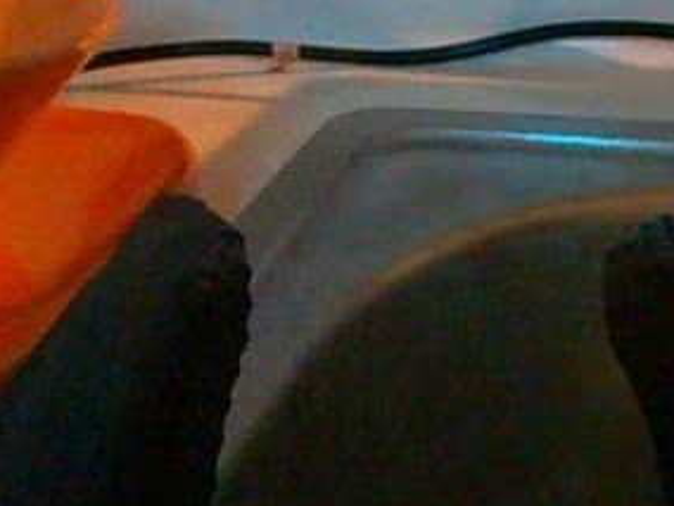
Measured from the camera, the closer of the point at (84, 378) and the point at (169, 124) is the point at (84, 378).
The point at (350, 8) is at a depth of 0.35 m.
The point at (463, 143) is at a depth of 0.28 m.
In the real scene, the point at (350, 8) and the point at (84, 378) are separated by 0.30 m, point to point.
